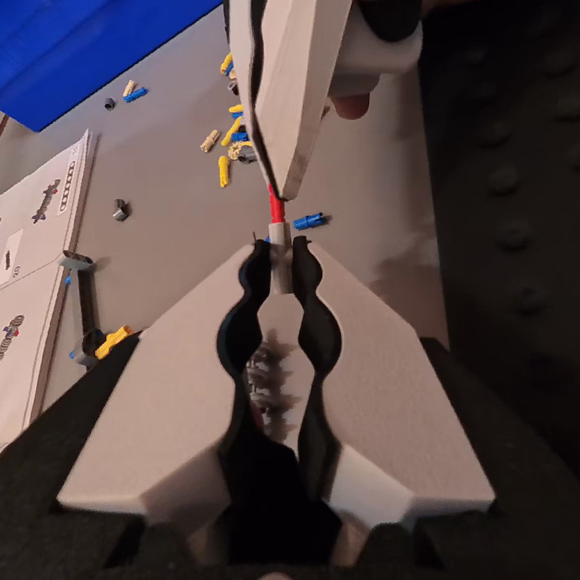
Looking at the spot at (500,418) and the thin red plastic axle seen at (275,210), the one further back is the thin red plastic axle seen at (275,210).
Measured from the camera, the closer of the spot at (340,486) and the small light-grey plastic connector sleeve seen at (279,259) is the spot at (340,486).
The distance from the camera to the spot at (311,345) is 0.107 meters.
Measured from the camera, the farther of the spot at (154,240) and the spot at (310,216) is the spot at (154,240).
